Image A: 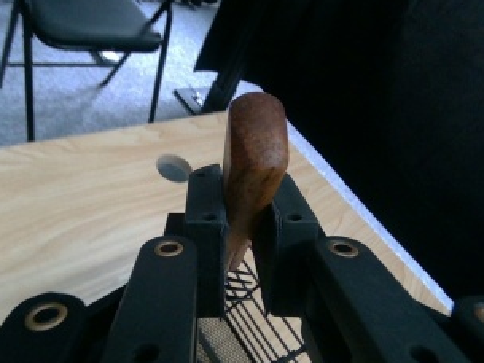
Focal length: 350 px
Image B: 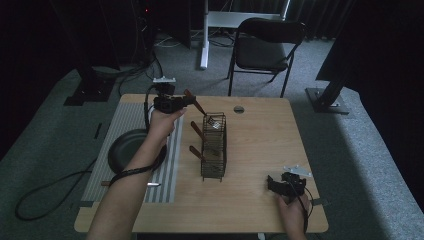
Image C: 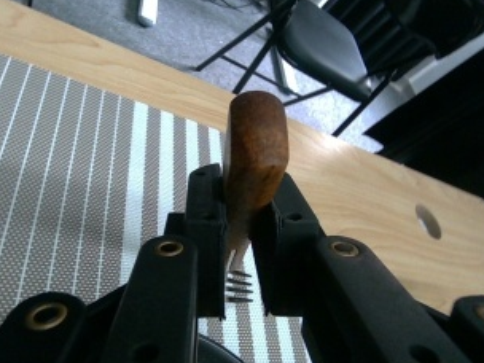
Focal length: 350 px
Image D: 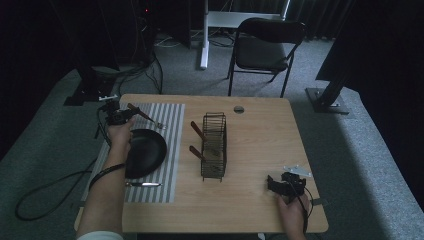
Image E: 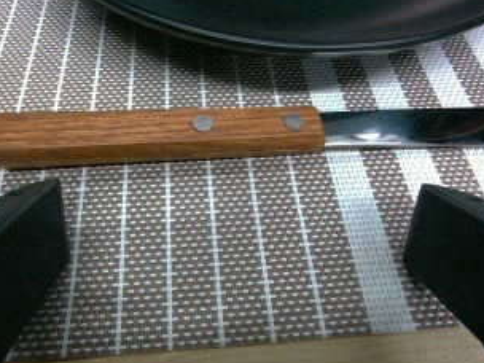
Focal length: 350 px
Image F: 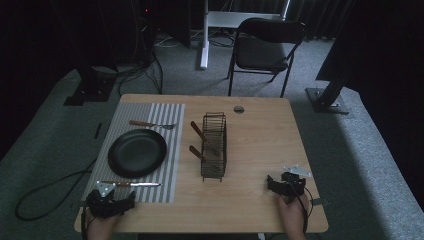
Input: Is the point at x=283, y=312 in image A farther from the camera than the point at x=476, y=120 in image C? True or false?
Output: false
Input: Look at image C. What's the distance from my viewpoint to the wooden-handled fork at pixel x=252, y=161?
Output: 7.4 cm
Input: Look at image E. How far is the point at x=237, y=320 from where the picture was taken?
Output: 8.6 cm
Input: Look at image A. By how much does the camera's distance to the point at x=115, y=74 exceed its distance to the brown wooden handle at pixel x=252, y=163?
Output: 139.9 cm
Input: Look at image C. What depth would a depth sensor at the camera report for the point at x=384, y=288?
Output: 6.2 cm
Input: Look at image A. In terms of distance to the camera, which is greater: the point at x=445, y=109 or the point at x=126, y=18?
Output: the point at x=445, y=109
